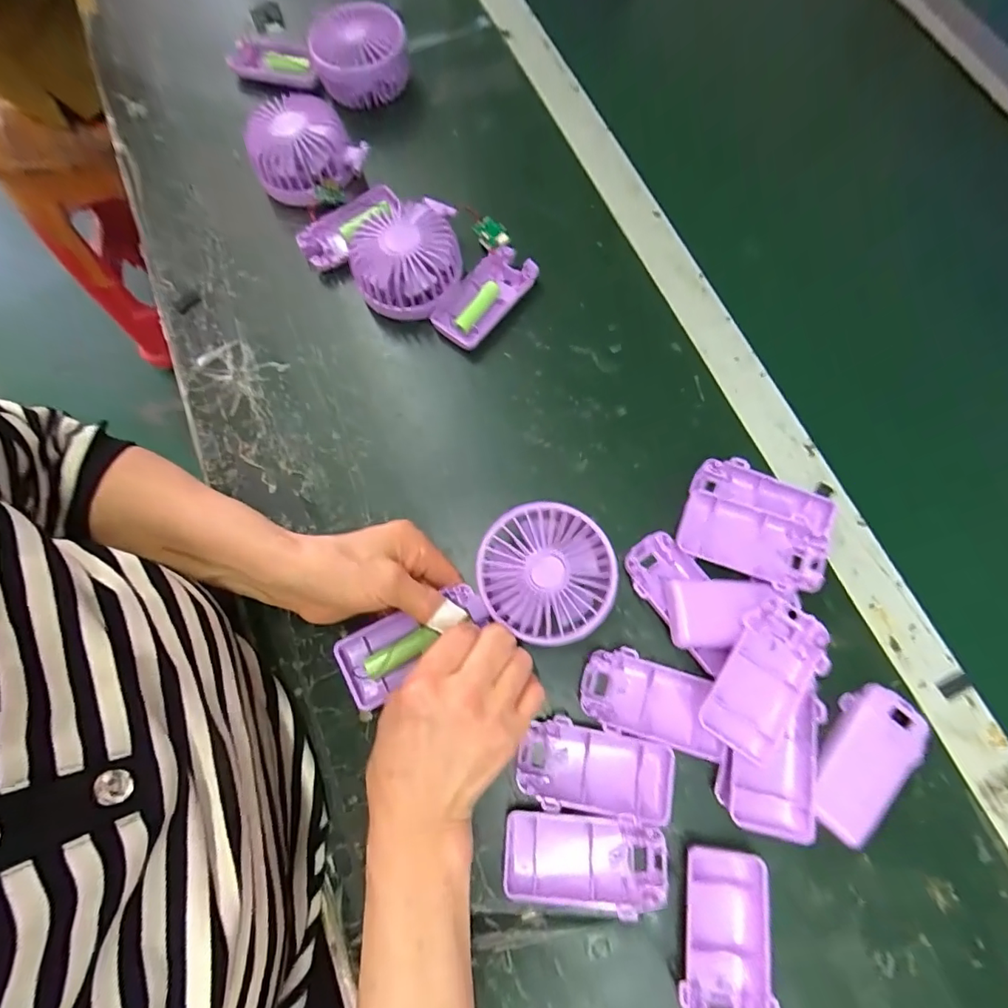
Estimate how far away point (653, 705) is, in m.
0.317
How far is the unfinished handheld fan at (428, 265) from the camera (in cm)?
40.3
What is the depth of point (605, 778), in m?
0.307
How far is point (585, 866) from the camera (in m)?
0.292
